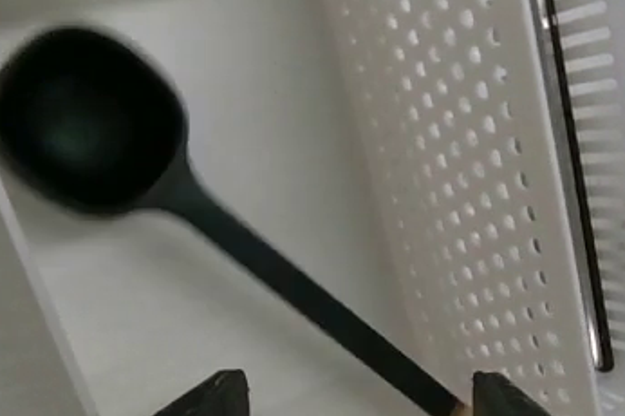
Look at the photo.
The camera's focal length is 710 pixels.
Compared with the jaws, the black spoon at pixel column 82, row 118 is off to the left.
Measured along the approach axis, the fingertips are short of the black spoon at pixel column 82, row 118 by 7.9 centimeters.
